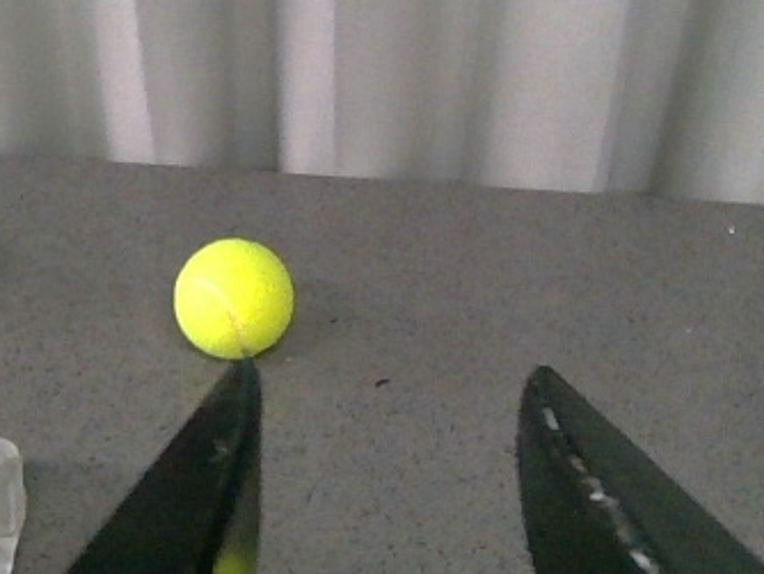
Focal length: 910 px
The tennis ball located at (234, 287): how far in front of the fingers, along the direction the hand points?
approx. 12.9 inches

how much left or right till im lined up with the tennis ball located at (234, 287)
left: 1.7 inches

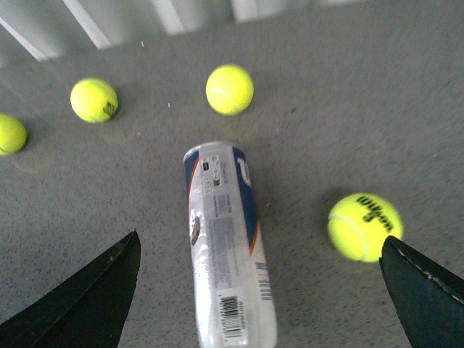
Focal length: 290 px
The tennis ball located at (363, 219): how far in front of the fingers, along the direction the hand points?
approx. 5.2 inches

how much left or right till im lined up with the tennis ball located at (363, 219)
right: 4.4 inches

